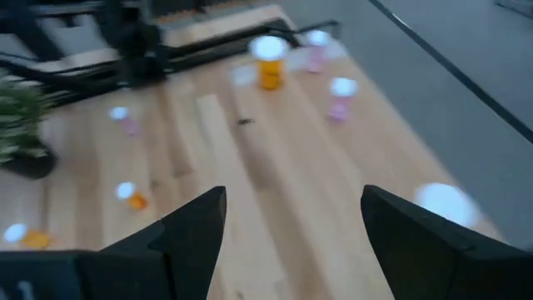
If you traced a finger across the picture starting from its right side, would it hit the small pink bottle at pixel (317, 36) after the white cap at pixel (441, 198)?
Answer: yes
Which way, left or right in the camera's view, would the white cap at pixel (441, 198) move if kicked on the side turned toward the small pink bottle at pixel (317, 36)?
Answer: right
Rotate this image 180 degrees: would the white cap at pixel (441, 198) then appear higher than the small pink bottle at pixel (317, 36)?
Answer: yes
